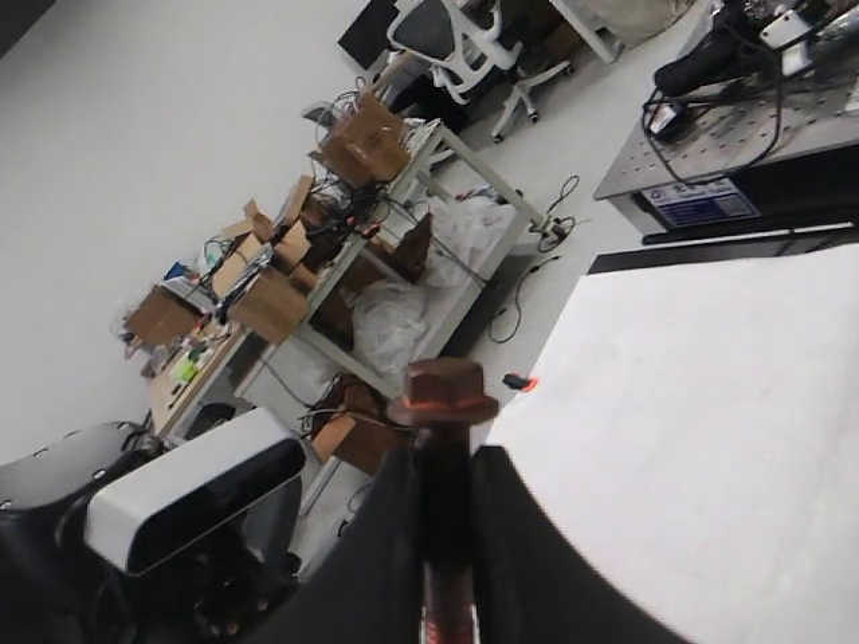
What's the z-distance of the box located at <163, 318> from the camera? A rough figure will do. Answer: 323 centimetres.
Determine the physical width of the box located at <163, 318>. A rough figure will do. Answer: 24 centimetres.
